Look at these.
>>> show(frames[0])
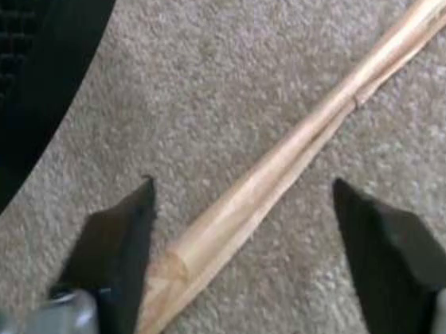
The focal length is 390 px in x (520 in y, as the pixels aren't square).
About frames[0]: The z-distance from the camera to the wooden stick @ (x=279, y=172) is 18.1 cm.
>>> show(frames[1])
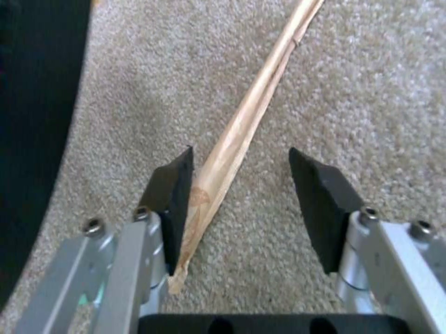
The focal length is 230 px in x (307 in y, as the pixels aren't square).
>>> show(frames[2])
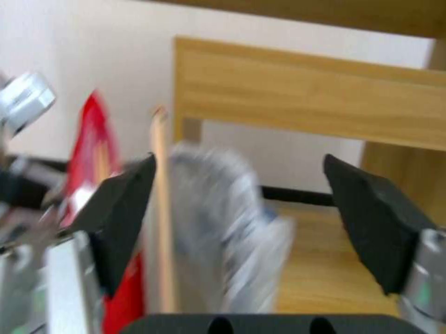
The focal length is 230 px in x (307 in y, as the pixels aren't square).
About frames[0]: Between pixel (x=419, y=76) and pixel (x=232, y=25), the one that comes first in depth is pixel (x=419, y=76).
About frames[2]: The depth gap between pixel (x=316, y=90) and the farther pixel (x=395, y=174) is 26.6 cm.
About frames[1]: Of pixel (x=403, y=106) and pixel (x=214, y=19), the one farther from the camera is pixel (x=214, y=19).
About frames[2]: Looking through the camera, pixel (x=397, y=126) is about 32.9 cm away.
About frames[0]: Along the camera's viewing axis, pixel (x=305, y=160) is 18.4 cm out.
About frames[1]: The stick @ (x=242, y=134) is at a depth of 15.4 cm.
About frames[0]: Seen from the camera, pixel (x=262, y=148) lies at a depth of 19.7 cm.
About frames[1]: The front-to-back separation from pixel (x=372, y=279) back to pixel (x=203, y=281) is 6.8 cm.
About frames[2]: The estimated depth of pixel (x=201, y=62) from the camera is 30.7 cm.
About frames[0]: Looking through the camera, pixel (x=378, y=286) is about 9.8 cm away.
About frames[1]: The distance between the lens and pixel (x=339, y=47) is 15.1 cm.
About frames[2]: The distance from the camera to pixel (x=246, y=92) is 31.6 cm.
